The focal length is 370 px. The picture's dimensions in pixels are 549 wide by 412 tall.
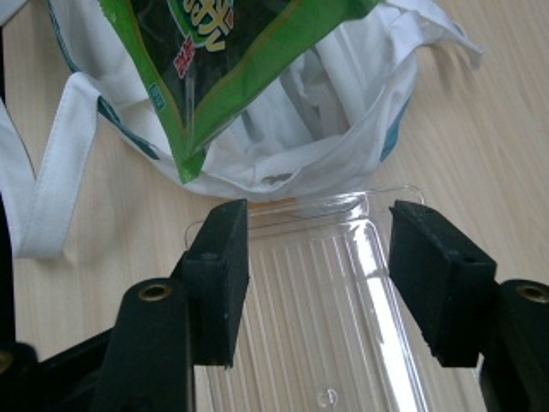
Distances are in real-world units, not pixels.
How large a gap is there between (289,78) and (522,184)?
0.792 feet

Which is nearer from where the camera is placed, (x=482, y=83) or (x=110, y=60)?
(x=110, y=60)

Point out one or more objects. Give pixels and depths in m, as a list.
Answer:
- packet (208, 59): 0.147 m
- tray (311, 361): 0.277 m

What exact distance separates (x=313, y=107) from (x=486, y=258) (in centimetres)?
26.3

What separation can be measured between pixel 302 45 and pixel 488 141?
312 millimetres

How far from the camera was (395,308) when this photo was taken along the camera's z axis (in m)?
0.296

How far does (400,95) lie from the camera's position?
0.839ft

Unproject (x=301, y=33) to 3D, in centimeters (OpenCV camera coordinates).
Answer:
(0.8, -5.2, 11.3)

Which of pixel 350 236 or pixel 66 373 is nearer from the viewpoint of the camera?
pixel 66 373

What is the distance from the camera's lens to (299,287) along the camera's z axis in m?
0.293

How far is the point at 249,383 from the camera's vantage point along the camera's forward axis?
268 millimetres

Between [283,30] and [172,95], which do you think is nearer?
[283,30]

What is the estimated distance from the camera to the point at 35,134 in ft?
0.996

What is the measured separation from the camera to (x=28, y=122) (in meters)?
0.306

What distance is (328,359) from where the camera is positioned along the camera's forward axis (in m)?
0.279

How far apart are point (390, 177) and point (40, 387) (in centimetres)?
30.9

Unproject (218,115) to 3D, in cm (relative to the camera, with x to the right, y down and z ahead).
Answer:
(-2.2, -3.6, 15.1)

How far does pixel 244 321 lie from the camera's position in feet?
0.920
